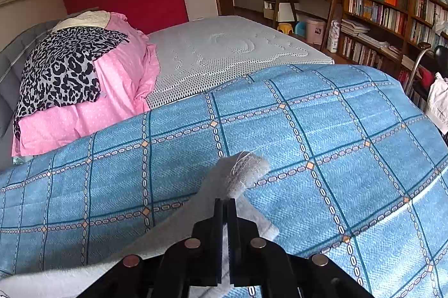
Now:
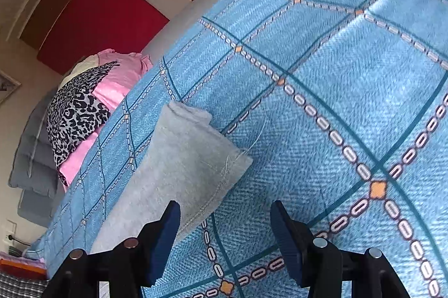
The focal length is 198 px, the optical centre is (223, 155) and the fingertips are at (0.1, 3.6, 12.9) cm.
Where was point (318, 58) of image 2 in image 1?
[372, 229]
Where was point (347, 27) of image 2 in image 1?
[396, 212]
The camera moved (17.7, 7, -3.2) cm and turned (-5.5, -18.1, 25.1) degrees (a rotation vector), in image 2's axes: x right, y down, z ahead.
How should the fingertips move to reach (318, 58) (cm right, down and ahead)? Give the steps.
In image 1: (372, 229)
Lens distortion: too large to triangulate
Depth ≈ 15.1 cm
Right of the camera ≈ 8.8 cm
Down from the camera ≈ -9.0 cm
Offset = (right, down, depth) − fingertips = (8.8, -9.0, 15.1) − (0.1, 3.6, 12.9) = (8.7, -12.6, 2.2) cm
Would closing now pinch that exact spot? no
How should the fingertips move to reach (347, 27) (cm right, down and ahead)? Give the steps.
In image 1: (396, 212)
Lens distortion: too large to triangulate
Depth ≈ 13.7 cm
Right of the camera ≈ 12.6 cm
Down from the camera ≈ -13.0 cm
Offset = (right, down, depth) − fingertips = (12.6, -13.0, 13.7) − (0.1, 3.6, 12.9) = (12.5, -16.6, 0.8) cm
Would closing now pinch that exact spot? no
